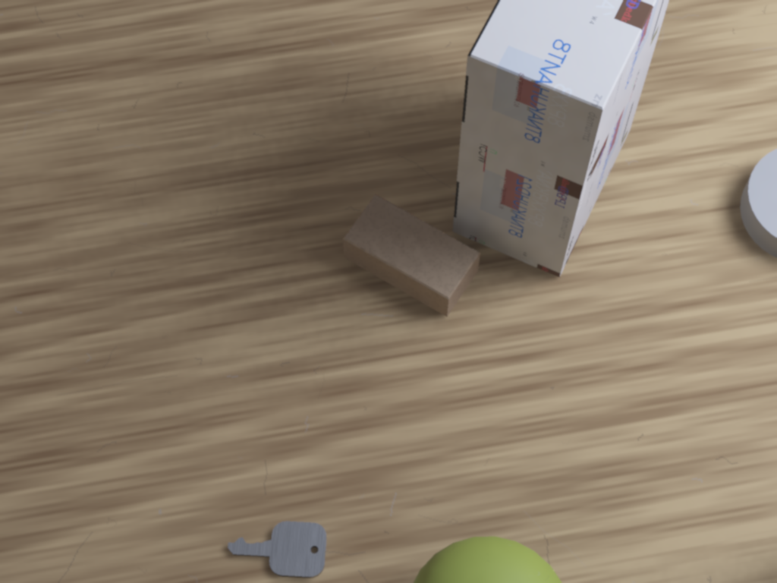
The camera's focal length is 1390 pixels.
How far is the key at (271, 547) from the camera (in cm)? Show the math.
Physical size ~ 4.8 cm
Edge pixels: (228, 545), (325, 551)
Size in the image = sqrt((325 - 228)**2 + (551 - 545)**2) = 97 px
Distance = focal length * physical size / size in the image = 1390 * 4.8 / 97 = 68.8 cm
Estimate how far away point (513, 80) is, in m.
0.606
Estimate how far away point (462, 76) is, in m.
0.804
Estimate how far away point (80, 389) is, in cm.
72.6
